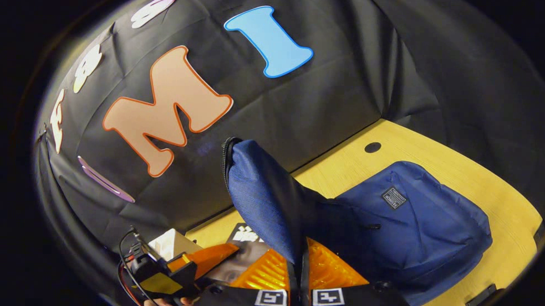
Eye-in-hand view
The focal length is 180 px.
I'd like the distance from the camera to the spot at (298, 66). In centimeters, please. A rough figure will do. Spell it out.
forty-four centimetres
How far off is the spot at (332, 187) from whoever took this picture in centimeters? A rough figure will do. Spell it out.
forty-four centimetres
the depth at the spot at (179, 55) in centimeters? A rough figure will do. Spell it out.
thirty-nine centimetres
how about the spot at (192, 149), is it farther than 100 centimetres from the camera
no
